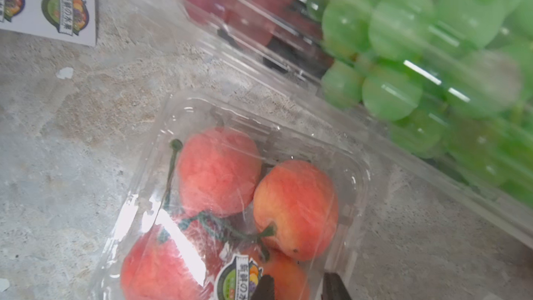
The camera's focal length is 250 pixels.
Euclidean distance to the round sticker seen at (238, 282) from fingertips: 1.2 inches
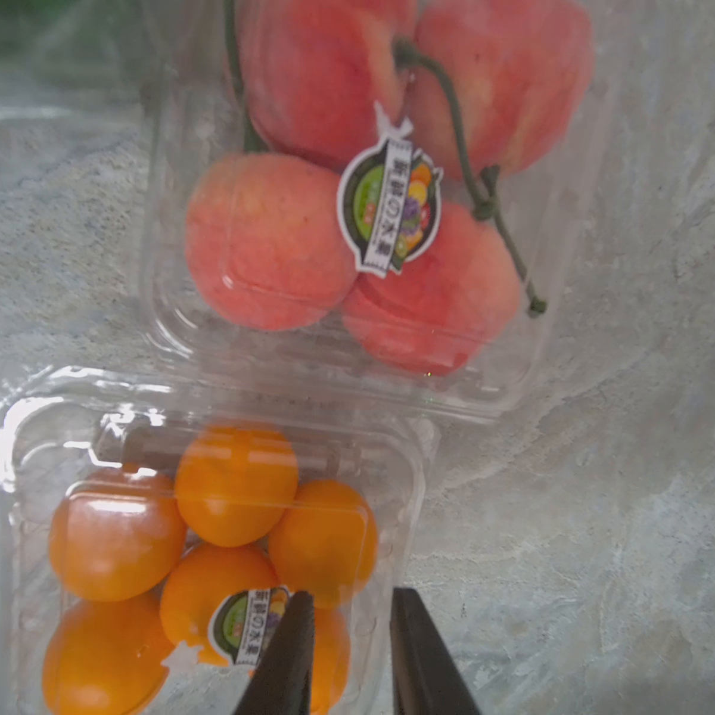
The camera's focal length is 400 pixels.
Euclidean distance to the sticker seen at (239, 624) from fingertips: 1.6 inches
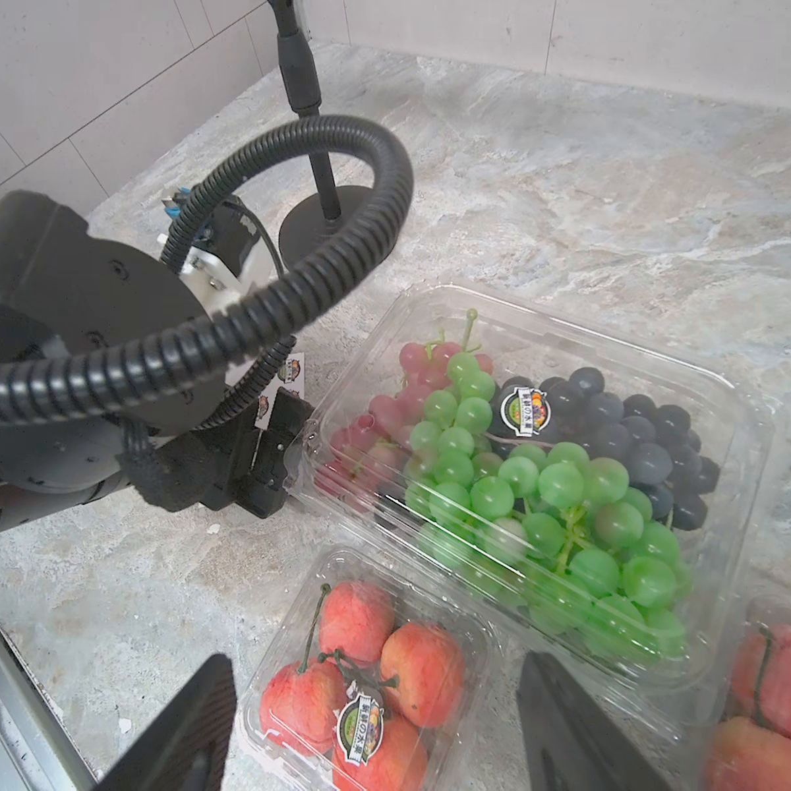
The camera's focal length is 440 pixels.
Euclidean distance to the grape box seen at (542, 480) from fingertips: 5.2 inches
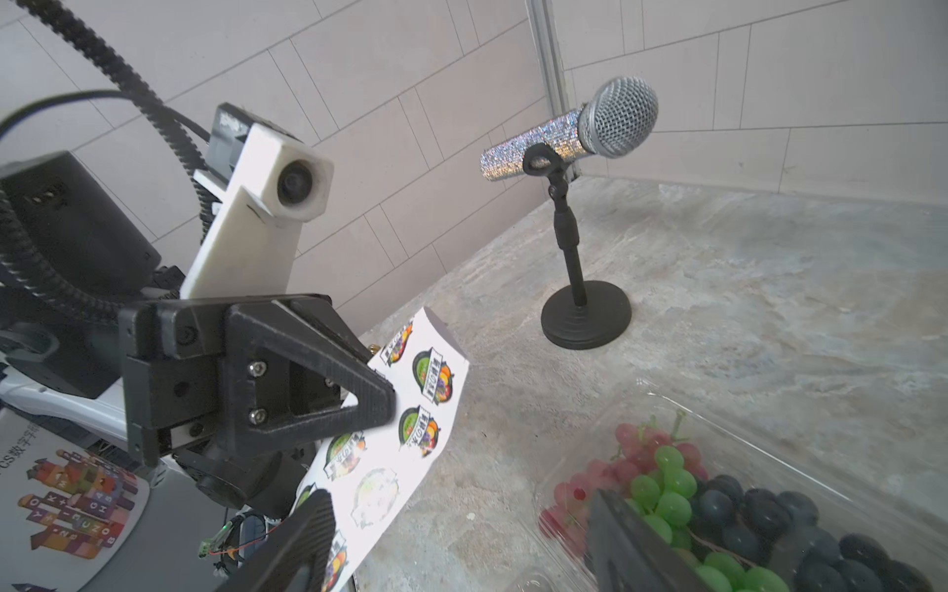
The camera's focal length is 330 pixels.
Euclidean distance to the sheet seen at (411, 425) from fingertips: 1.9 inches
